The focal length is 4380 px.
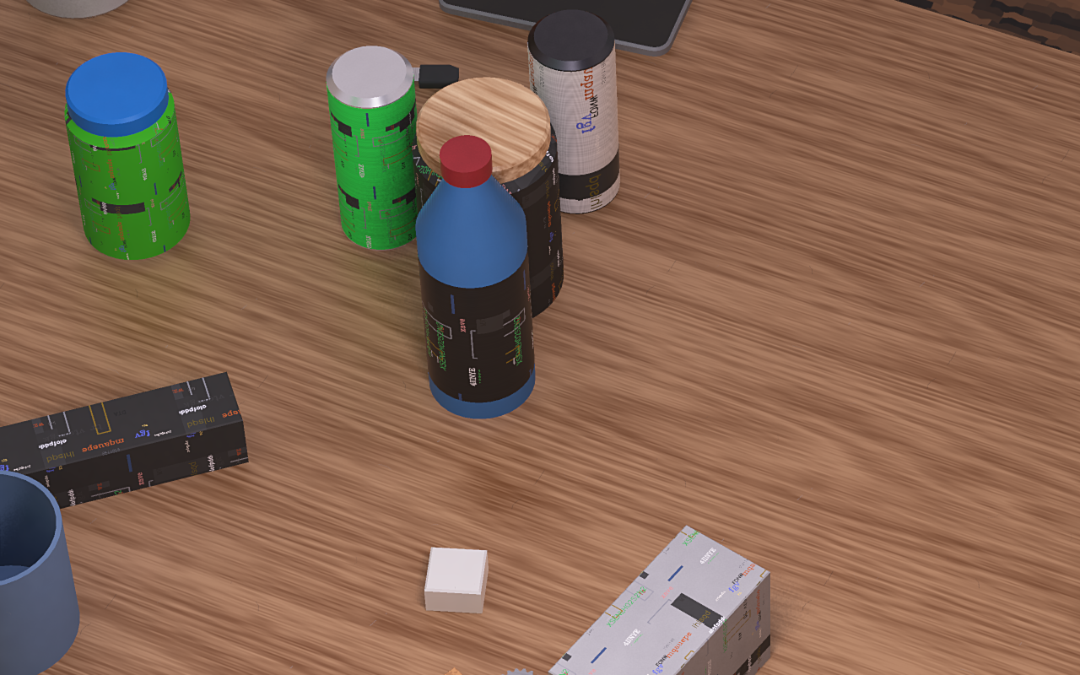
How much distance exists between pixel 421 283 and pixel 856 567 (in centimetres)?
30.5

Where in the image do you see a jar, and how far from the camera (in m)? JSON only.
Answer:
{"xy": [126, 156], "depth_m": 2.660}

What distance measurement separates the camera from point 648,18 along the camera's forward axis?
9.350 ft

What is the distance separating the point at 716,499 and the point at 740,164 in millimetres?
275

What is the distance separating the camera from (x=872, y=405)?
263.2 centimetres

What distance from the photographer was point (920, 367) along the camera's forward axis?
8.697ft

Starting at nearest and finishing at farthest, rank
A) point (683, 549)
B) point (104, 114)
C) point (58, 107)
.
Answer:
point (683, 549), point (104, 114), point (58, 107)

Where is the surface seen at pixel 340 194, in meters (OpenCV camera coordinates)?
(-0.123, -0.088, 2.712)

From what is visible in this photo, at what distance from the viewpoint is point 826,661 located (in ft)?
8.218

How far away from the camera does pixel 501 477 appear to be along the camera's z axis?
260.6 cm

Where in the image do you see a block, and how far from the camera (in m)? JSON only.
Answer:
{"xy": [456, 580], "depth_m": 2.529}

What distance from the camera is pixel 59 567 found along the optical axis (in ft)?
8.152

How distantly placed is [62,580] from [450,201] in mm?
311

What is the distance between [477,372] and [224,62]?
358 mm

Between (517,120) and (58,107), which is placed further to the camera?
(58,107)

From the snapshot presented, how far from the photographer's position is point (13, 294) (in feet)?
8.925

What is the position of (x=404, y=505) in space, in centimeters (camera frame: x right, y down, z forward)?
(-8.0, 10.0, 259.4)

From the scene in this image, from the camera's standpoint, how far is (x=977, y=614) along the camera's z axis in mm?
2523
